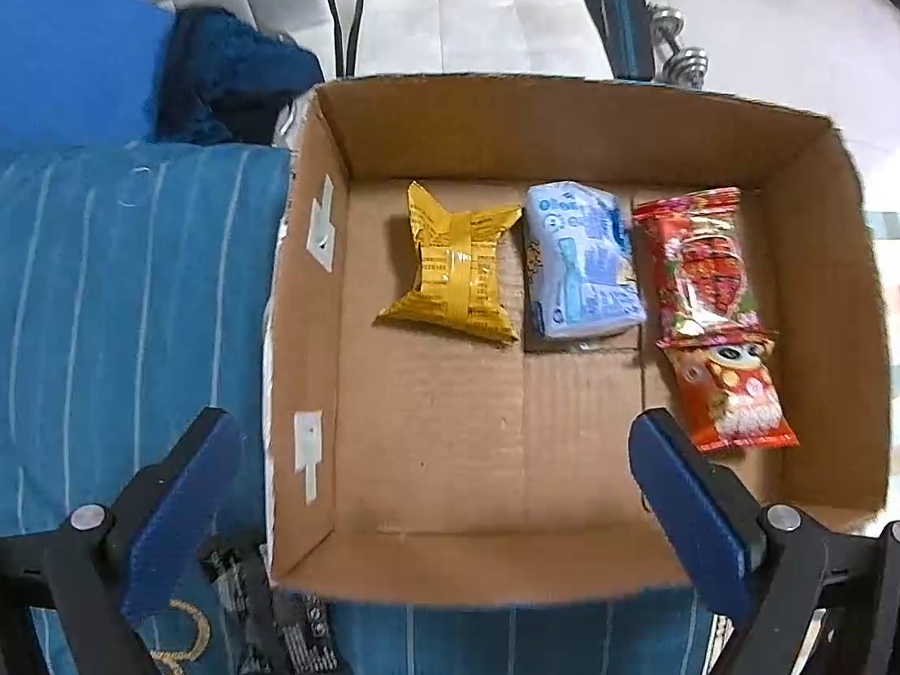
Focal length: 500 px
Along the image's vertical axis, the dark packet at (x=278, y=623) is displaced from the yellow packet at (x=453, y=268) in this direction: down.
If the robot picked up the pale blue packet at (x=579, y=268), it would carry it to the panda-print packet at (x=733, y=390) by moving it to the right in the frame.
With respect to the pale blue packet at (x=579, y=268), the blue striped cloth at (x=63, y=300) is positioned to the left in the frame.
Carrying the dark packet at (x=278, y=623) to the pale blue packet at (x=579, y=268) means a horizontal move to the right in the frame.
